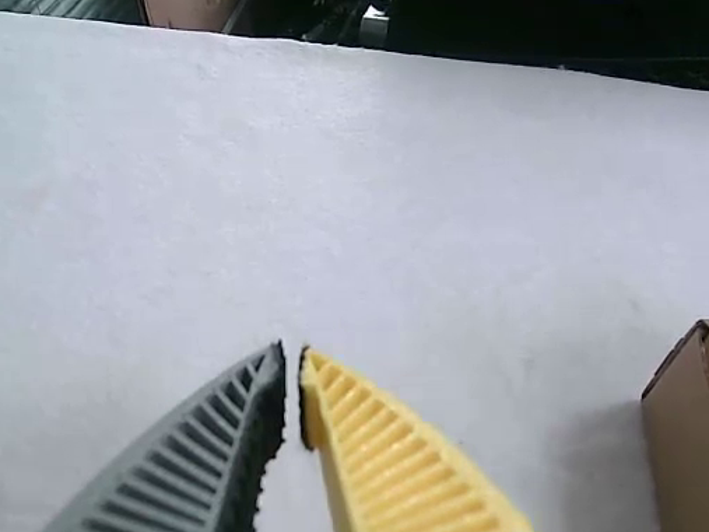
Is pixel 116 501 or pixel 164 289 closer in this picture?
pixel 116 501

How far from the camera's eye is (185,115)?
36.9cm

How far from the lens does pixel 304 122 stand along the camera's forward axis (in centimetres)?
36.9

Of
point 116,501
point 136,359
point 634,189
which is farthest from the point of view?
point 634,189

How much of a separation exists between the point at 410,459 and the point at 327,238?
21.3cm

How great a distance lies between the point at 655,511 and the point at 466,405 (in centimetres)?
7.2

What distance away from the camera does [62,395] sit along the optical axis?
0.241m

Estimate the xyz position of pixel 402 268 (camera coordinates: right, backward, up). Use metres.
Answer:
(0.022, -0.294, -0.001)

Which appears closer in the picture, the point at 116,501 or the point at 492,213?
the point at 116,501

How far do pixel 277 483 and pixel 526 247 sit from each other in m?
0.164

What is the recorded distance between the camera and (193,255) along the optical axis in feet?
0.963

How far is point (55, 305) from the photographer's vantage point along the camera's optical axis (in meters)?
0.270

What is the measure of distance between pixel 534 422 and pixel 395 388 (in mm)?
54

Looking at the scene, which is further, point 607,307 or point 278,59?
point 278,59

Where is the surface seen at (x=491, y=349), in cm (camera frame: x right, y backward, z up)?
(5.7, -26.5, -3.5)

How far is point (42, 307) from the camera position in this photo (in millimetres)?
269

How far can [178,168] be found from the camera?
0.337 meters

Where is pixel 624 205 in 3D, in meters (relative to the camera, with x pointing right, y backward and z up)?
(0.139, -0.332, 0.031)

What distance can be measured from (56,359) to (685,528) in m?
0.233

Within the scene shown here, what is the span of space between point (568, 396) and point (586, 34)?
1.234 feet

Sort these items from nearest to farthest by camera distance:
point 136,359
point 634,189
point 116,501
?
point 116,501 → point 136,359 → point 634,189

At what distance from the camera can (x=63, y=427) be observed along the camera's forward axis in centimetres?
23.2

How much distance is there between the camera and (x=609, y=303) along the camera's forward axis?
0.937ft
